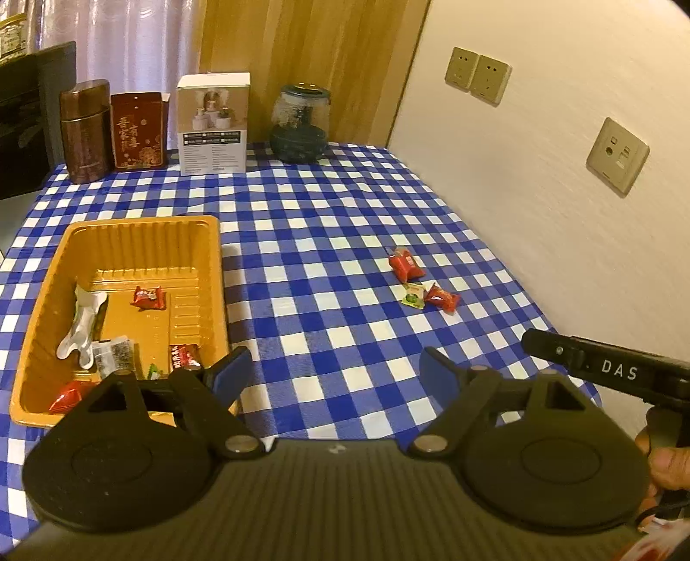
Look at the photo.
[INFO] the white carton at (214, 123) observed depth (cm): 51.7
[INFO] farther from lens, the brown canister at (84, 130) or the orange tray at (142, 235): brown canister
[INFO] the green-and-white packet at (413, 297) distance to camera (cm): 42.9
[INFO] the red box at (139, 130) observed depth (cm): 49.4
